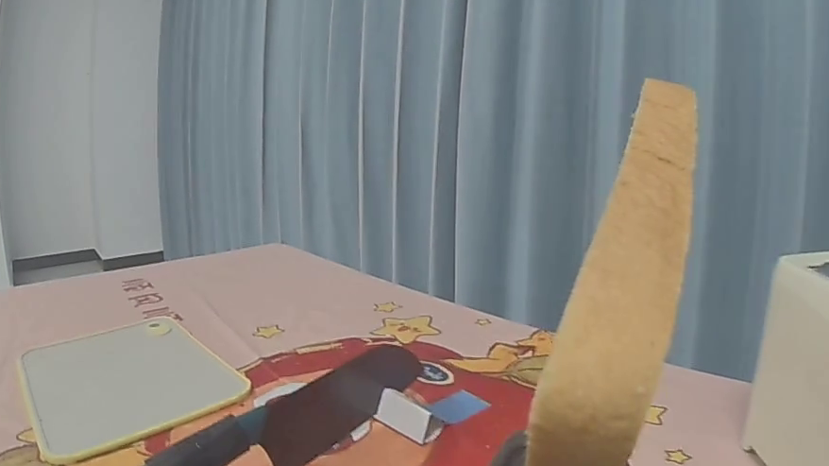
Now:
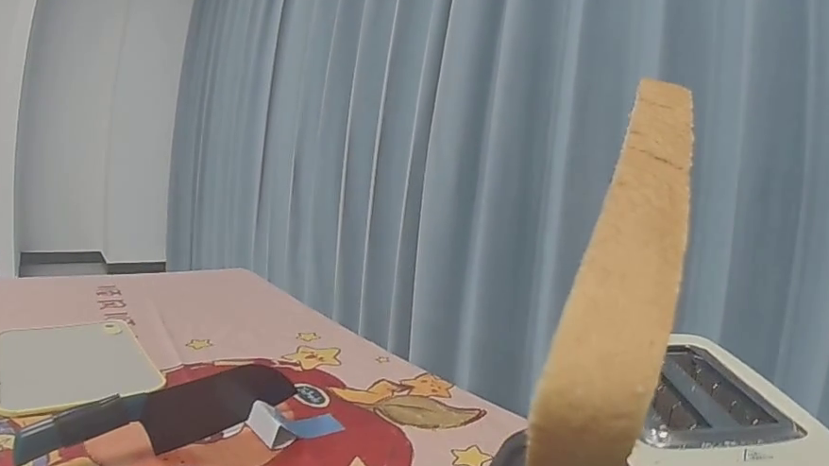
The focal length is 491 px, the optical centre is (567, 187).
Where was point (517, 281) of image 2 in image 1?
[569, 232]
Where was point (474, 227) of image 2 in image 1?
[516, 180]
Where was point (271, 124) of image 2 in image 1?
[268, 96]
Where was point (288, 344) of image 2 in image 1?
[370, 319]
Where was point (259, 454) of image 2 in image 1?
[409, 453]
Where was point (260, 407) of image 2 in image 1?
[390, 397]
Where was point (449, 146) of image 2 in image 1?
[483, 98]
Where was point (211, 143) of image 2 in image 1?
[200, 124]
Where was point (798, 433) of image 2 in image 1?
out of view
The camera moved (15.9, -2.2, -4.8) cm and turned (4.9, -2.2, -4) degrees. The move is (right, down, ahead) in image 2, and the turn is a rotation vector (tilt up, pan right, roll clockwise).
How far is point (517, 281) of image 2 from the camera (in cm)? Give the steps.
Same point in image 1: (569, 232)
Lens distortion: small
Corrected for the turn = (569, 232) rotated by (-4.9, 2.2, 4) degrees = (583, 275)
Shift in x = 583 - 517 = 66 px
Pixels from centre = 583 - 567 = 16 px
Depth = (focal length * move right - pixels from centre * move ahead) / shift = (491 * 15.9 - 16 * (-4.8)) / 66 = (7806.9 - (-76.8)) / 66 = 7883.7 / 66 = 119.5 cm
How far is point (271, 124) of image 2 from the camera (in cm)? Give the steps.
Same point in image 1: (268, 96)
Lens distortion: too large to triangulate
Depth by eye ~ 196.0 cm
